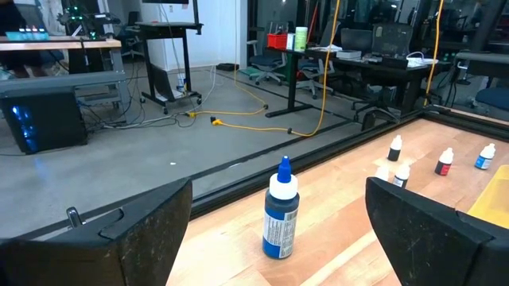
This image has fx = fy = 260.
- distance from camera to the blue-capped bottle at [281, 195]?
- 0.244 metres
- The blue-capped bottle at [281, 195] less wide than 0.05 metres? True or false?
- true
